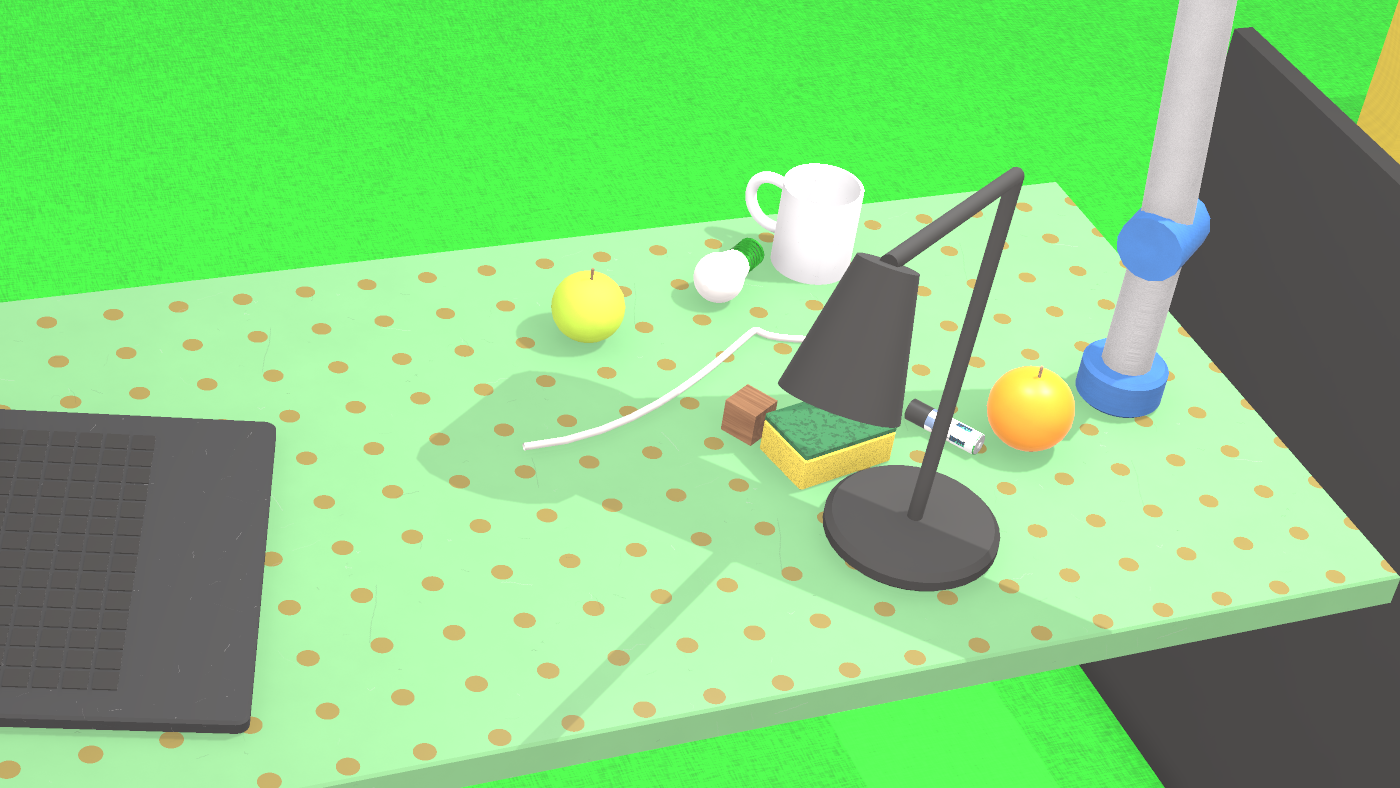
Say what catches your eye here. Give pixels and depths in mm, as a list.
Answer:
- bulb (727, 270): 1999 mm

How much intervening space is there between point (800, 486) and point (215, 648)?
0.471 metres

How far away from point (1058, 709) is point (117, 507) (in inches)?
48.07

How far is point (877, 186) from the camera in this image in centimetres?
339.3

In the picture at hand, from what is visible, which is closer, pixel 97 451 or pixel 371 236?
pixel 97 451

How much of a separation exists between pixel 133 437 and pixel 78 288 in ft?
4.122

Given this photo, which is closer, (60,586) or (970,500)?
(60,586)

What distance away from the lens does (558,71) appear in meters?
3.533

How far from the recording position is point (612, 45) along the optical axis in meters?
3.614

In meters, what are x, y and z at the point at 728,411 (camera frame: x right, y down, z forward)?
(0.022, 0.014, 1.877)

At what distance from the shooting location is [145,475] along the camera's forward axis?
174.2 cm

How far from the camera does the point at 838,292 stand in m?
1.439

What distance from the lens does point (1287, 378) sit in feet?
7.311

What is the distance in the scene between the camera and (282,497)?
5.779ft

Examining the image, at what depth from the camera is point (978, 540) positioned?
179.5 centimetres

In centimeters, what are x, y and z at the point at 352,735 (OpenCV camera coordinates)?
(-22.8, 22.4, 158.4)

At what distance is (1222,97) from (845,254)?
1.471 feet

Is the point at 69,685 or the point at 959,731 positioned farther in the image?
the point at 959,731
